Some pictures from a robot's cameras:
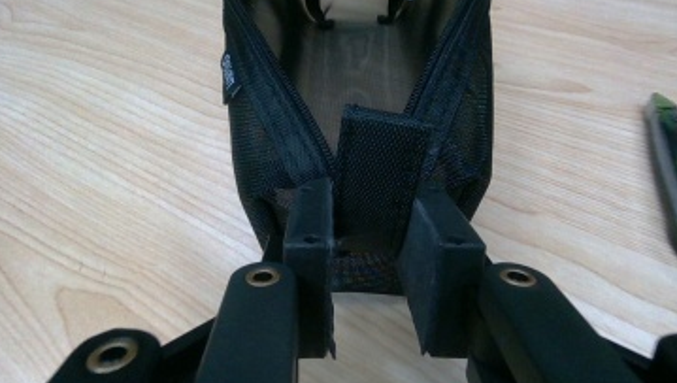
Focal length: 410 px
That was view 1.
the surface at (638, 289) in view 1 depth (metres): 0.150
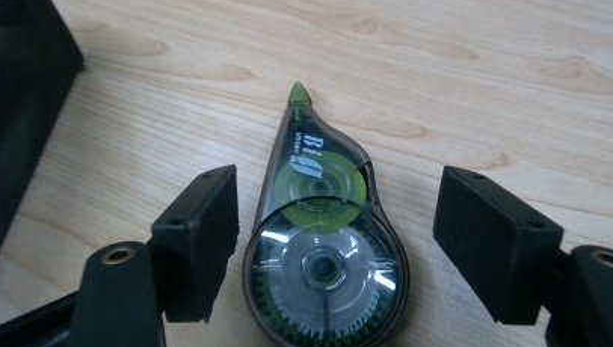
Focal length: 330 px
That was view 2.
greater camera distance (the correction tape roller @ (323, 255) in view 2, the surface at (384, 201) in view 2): surface at (384, 201) in view 2
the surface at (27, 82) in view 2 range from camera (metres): 0.122
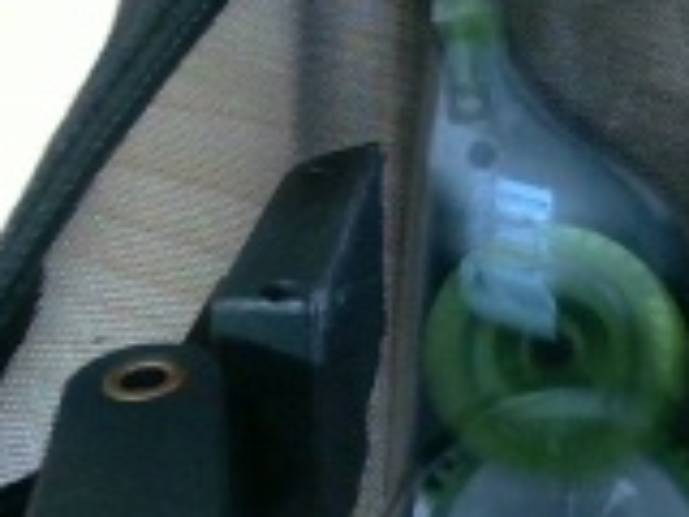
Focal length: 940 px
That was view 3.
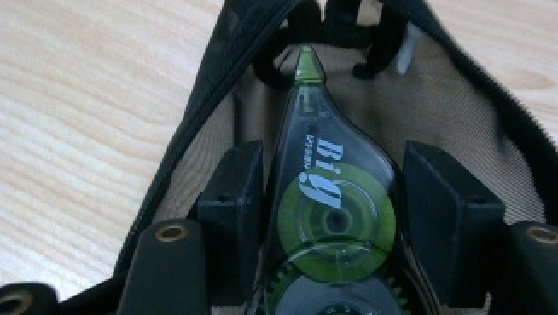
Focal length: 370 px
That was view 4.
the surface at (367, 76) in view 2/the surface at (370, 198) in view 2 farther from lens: surface at (367, 76) in view 2
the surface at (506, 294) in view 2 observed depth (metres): 0.069
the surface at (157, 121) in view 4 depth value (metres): 0.183
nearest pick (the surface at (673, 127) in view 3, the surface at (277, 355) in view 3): surface at (277, 355) in view 3
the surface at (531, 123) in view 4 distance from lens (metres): 0.156
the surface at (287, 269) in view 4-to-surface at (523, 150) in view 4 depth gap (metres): 0.068
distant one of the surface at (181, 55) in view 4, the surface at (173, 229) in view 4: surface at (181, 55) in view 4
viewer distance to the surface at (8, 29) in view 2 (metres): 0.111
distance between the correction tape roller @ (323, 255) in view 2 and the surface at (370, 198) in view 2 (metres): 0.025
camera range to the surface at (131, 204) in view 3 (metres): 0.151
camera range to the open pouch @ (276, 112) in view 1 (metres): 0.100
